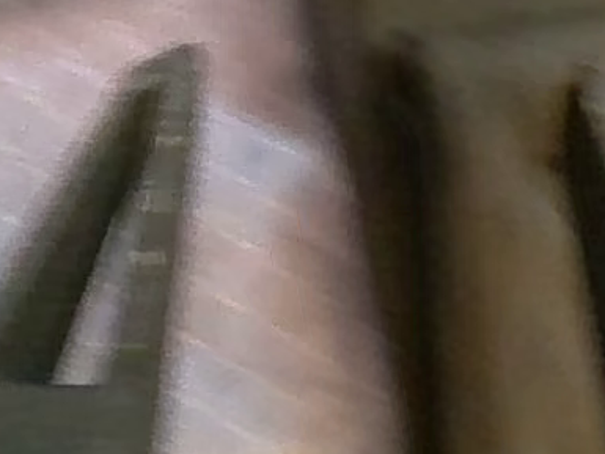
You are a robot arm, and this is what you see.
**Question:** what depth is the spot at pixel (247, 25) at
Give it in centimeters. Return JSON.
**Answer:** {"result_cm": 14.3}

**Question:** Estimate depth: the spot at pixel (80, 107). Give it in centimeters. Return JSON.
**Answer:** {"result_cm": 13.6}

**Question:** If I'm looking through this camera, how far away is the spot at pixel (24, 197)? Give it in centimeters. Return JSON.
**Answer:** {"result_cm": 13.4}

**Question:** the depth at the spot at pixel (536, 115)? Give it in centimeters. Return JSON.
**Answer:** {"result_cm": 15.5}

